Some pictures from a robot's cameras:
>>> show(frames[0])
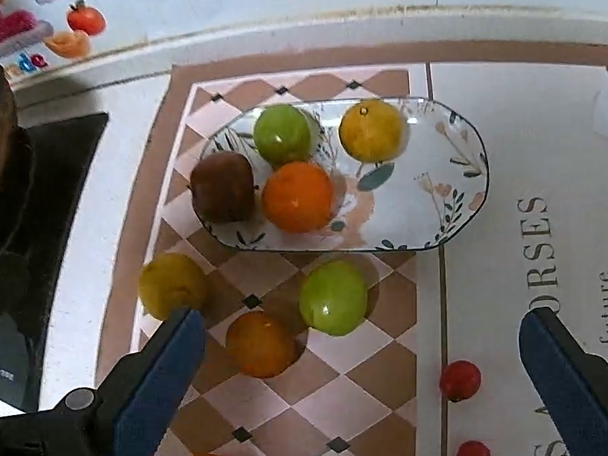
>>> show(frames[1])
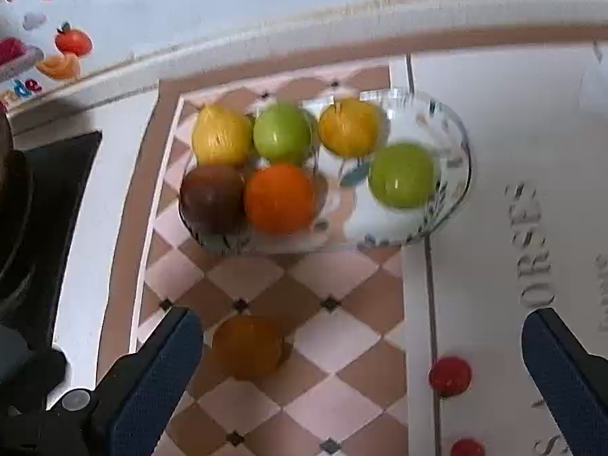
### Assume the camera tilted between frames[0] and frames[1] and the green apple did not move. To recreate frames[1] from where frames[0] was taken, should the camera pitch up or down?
down

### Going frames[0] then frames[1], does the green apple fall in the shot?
no

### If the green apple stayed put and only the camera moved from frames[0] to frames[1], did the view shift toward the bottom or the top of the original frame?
the bottom

